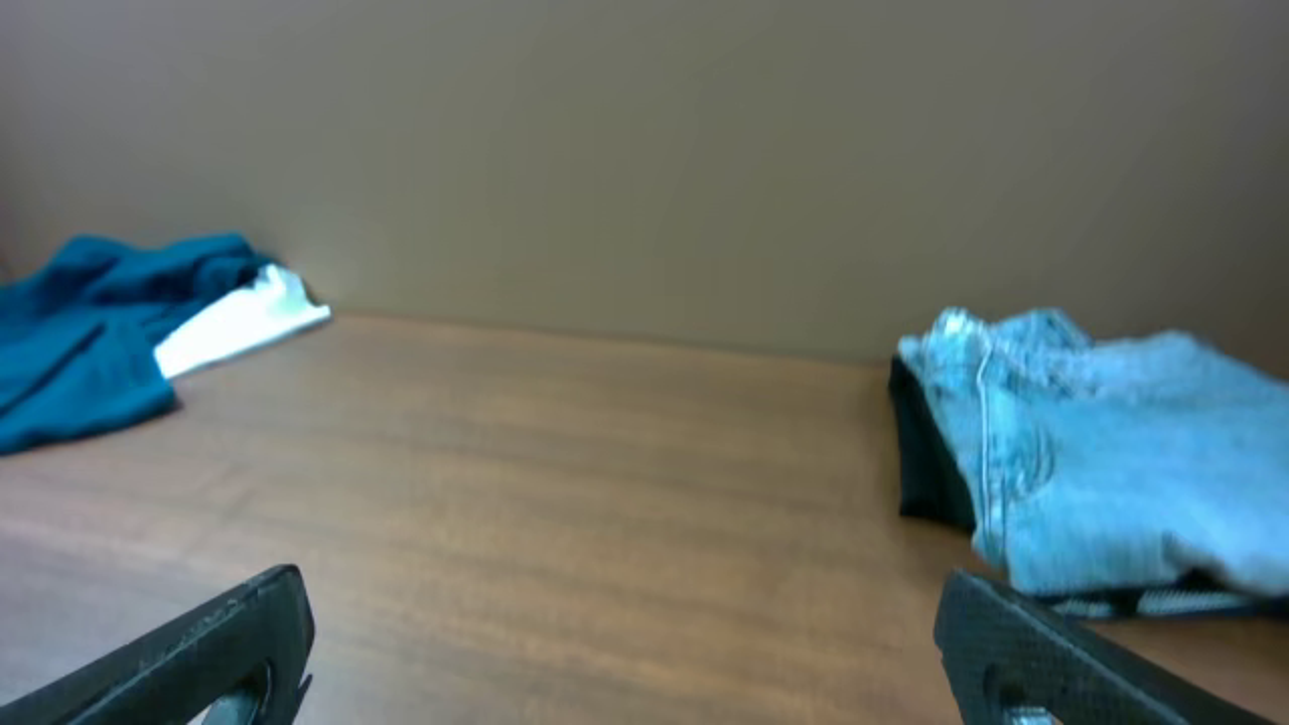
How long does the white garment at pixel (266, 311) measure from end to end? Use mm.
around 155 mm
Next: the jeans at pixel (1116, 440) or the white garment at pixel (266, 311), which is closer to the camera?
the jeans
